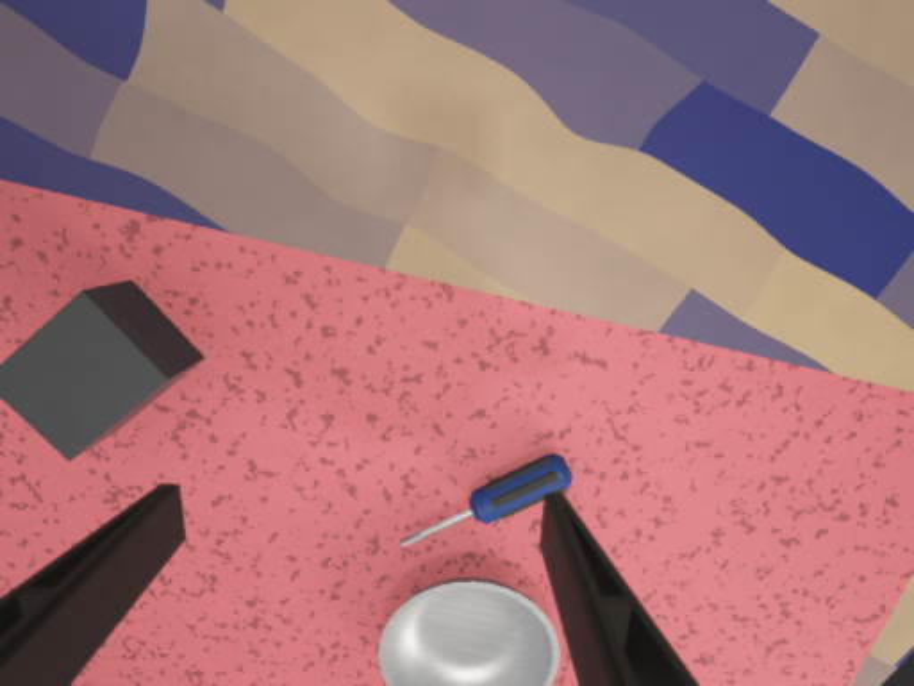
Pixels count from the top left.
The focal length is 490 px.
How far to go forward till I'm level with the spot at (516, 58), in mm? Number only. 102
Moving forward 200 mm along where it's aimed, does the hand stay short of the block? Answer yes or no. No
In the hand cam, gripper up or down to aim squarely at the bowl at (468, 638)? down
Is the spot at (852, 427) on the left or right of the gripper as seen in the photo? right
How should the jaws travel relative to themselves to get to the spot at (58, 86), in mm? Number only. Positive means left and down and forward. [121, -104, 107]
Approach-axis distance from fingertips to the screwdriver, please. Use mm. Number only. 87
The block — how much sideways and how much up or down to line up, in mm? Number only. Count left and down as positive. [107, -8]
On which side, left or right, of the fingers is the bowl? right
